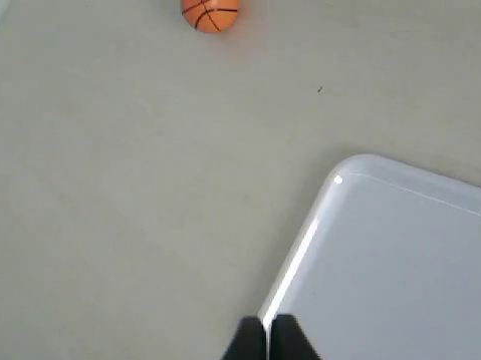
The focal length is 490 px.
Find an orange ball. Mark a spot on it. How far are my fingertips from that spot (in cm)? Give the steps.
Where the fingertips would meet: pixel (265, 351), depth ≈ 12.0 cm
Orange ball: pixel (207, 15), depth ≈ 47.9 cm
Ahead = object depth − fingertip depth = 47.9 − 12.0 = 35.9 cm
Right of the fingertips ≈ -5.8 cm
Down from the fingertips ≈ -22.9 cm
Straight-line distance = √(ahead² + right² + down²) = √(35.9² + (-5.8)² + (-22.9)²) = 43.0 cm
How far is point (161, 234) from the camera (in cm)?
49.0
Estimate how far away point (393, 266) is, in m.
0.349
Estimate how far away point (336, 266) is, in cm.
37.3
